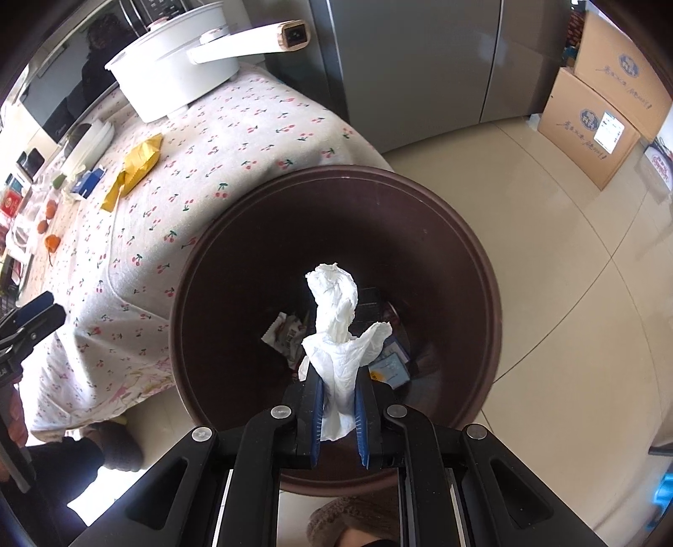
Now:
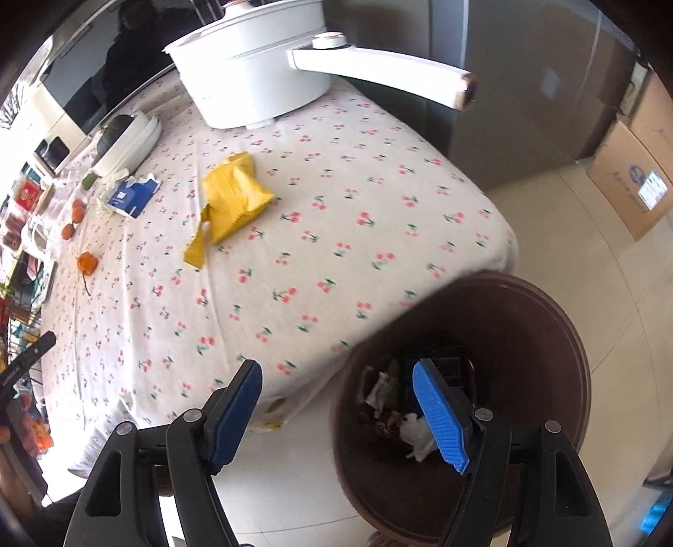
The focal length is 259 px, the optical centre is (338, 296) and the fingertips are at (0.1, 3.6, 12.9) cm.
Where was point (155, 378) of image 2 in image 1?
[72, 298]
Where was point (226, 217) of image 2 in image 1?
[132, 176]
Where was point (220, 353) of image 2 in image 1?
[106, 262]
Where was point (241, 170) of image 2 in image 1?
[147, 143]
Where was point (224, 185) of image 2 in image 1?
[135, 156]
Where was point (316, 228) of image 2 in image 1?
[181, 166]
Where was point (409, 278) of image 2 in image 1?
[225, 175]
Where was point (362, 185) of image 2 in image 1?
[223, 130]
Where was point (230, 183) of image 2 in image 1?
[138, 153]
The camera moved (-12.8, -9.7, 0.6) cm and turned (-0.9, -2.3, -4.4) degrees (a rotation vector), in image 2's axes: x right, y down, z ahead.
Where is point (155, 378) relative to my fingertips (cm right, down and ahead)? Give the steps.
In image 1: (72, 298)
Lens distortion: too large to triangulate
Depth by eye ≈ 18.0 cm
Right of the camera ≈ -16.3 cm
Down from the camera ≈ 7.3 cm
Offset = (right, down, depth) − fingertips = (-16.3, 7.3, 18.0) − (0.1, 3.6, 12.9) = (-16.4, 3.7, 5.1) cm
Between the fingers? no
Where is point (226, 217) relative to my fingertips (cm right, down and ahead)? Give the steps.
In image 1: (132, 176)
Lens distortion: too large to triangulate
Depth by eye ≈ 22.1 cm
Right of the camera ≈ -10.6 cm
Down from the camera ≈ -7.4 cm
Offset = (right, down, depth) − fingertips = (-10.6, -7.4, 22.1) − (0.1, 3.6, 12.9) = (-10.7, -11.0, 9.2) cm
Between the fingers? no
